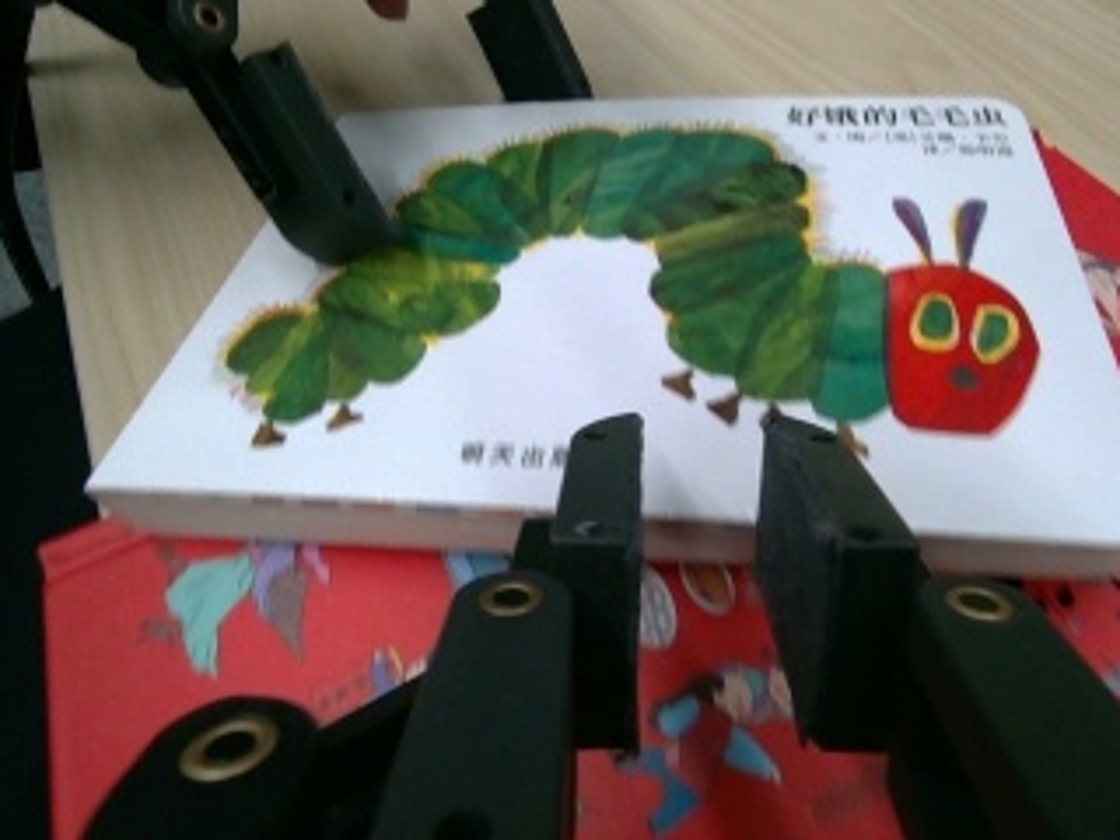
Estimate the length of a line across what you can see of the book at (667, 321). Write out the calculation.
Physical size ≈ 17.7 cm
Edge pixels: (216, 302), (1104, 341)
Size in the image = √((1104 - 216)² + (341 - 302)²) = 889 px
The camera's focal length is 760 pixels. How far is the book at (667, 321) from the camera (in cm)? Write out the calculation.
Depth = focal length · physical size / size in the image = 760 · 17.7 / 889 = 15.1 cm
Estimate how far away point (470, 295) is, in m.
0.156
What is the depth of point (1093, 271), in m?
0.166
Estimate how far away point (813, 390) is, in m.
0.135
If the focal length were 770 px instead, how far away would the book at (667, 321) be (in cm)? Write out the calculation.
Depth = focal length · physical size / size in the image = 770 · 17.7 / 889 = 15.3 cm
